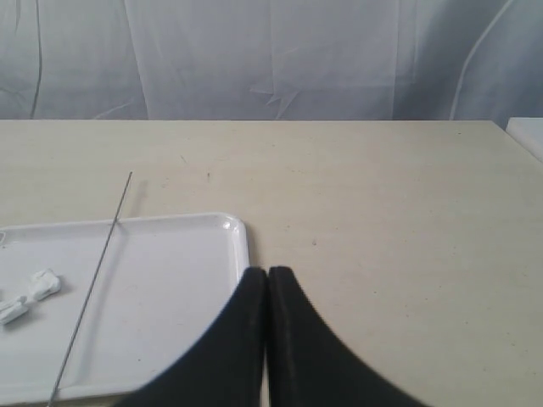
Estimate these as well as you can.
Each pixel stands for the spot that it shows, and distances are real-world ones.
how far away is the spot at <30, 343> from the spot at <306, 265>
Looks like 22.8 centimeters.
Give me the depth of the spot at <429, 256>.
39.7 centimeters.
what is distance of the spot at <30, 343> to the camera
Depth: 31.4 centimeters.
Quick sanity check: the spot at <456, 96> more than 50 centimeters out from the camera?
Yes.
